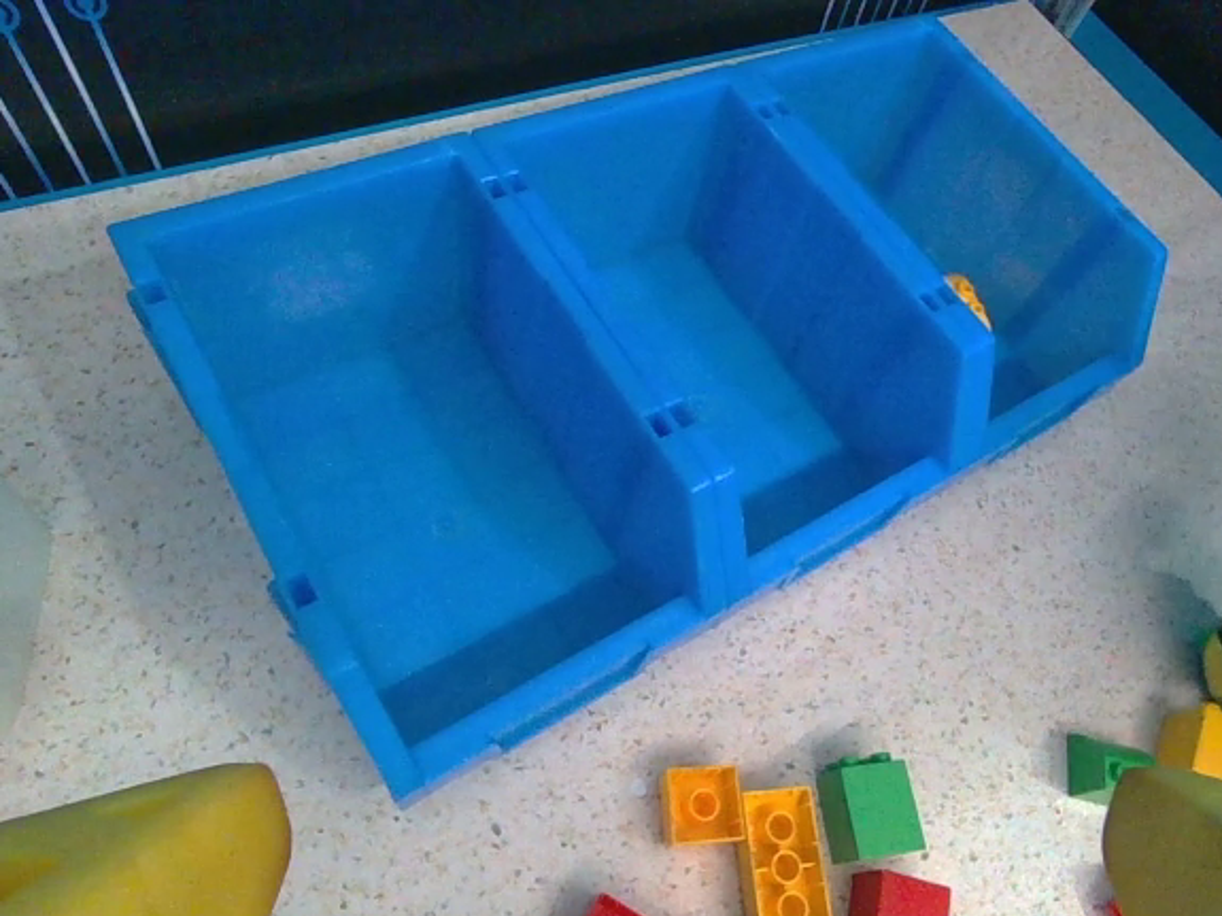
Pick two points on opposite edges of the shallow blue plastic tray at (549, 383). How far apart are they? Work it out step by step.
Physical size: about 24.6 cm
Opposite edges: (563, 111), (795, 575)
Apparent size = sqrt((795 - 563)^2 + (575 - 111)^2) = 519 px
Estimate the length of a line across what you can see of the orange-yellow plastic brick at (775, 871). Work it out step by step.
Physical size: about 3.7 cm
Opposite edges: (740, 877), (824, 863)
Apparent size = sqrt((824 - 740)^2 + (877 - 863)^2) = 85 px
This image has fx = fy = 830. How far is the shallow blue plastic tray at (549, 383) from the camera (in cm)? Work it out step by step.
Depth = focal length * physical size / apparent size = 830 * 24.6 / 519 = 39.3 cm
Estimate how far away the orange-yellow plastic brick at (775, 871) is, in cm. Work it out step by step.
Depth = focal length * physical size / apparent size = 830 * 3.7 / 85 = 36.1 cm
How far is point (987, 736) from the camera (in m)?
0.41
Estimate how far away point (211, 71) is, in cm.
45.7
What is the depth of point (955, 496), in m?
0.48
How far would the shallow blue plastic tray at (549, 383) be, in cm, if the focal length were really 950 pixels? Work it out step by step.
Depth = focal length * physical size / apparent size = 950 * 24.6 / 519 = 45.0 cm
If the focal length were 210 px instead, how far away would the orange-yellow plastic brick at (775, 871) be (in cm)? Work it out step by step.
Depth = focal length * physical size / apparent size = 210 * 3.7 / 85 = 9.1 cm
